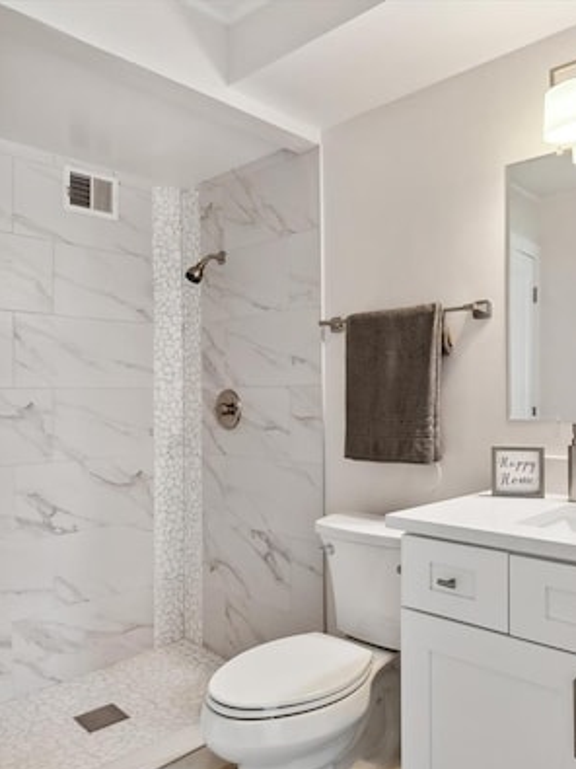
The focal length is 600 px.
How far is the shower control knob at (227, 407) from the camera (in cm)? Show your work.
Edges: (227, 389), (227, 429)
Physical size ≈ 17.4 cm
Size in the image = 429 - 389 = 40 px
Depth = focal length · physical size / size in the image = 600 · 17.4 / 40 = 261.0 cm
